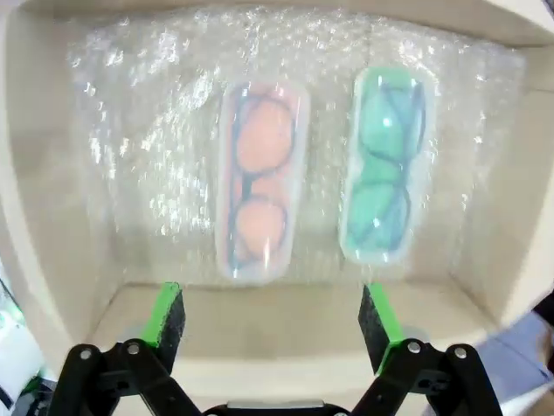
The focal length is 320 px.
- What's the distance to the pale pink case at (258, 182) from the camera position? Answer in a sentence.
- From where the picture was taken, the pale pink case at (258, 182) is about 258 millimeters away.
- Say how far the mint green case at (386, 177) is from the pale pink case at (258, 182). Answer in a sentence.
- Taking depth into account, the mint green case at (386, 177) and the pale pink case at (258, 182) are 106 millimeters apart.
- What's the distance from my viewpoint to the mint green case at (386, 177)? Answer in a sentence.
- The distance from the camera to the mint green case at (386, 177) comes out to 252 millimeters.
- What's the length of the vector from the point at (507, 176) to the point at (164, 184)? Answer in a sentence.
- The segment joining the point at (507, 176) and the point at (164, 184) has a length of 302 millimeters.
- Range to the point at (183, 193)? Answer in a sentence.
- The distance from the camera to the point at (183, 193) comes out to 265 millimeters.
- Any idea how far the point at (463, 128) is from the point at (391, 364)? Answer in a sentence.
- The distance of the point at (463, 128) from the point at (391, 364) is about 228 millimeters.
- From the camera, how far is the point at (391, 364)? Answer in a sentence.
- Measured from the camera, the point at (391, 364) is 86 millimeters away.
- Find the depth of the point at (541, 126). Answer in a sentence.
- From where the picture was taken, the point at (541, 126) is about 192 millimeters away.
